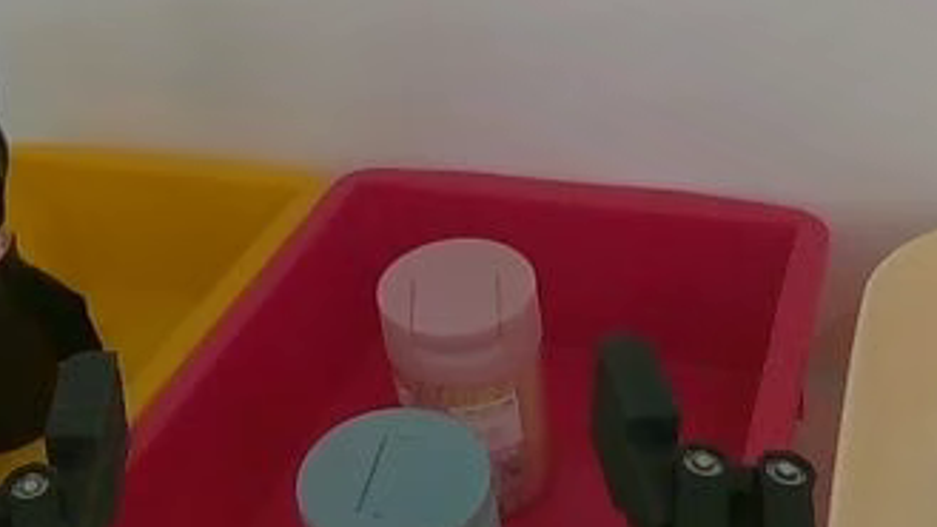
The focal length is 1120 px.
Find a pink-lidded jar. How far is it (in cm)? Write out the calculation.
Position in the image: (457, 303)
Edge pixels: (396, 386), (540, 370)
Size in pixels = √((540 − 396)² + (386 − 370)²) = 145 px
True size ≈ 4.4 cm
Distance = focal length × true size ÷ size in pixels = 1120 × 4.4 ÷ 145 = 34.0 cm
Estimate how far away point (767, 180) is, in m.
0.378
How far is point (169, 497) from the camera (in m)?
0.333
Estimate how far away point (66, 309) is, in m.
0.435
